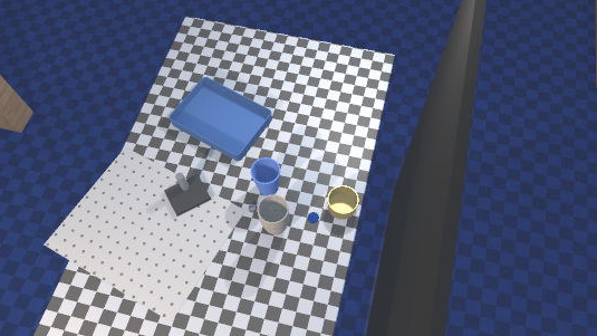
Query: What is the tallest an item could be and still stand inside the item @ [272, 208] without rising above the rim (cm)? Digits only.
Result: 9.4
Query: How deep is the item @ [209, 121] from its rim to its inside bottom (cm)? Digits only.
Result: 2.6
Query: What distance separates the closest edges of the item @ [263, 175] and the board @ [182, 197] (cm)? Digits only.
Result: 10.8
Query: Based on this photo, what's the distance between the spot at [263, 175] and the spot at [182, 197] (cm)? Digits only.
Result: 19.0
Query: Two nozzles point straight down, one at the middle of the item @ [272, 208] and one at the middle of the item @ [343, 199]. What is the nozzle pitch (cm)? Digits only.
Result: 15.6
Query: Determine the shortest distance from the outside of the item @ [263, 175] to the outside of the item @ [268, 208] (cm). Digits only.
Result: 3.5
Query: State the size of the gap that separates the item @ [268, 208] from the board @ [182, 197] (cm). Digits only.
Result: 13.7
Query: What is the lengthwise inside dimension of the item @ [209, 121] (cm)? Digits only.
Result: 20.4
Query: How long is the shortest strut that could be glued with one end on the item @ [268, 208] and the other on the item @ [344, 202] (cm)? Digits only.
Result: 9.2
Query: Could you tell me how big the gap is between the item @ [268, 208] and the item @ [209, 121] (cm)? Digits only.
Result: 16.1
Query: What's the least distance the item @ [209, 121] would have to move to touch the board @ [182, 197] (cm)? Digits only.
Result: 7.9
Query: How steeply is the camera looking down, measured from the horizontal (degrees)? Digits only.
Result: 61
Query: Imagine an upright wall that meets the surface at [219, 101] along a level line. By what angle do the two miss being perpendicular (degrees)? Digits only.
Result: 0
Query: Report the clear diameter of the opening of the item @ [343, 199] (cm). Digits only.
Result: 6.4
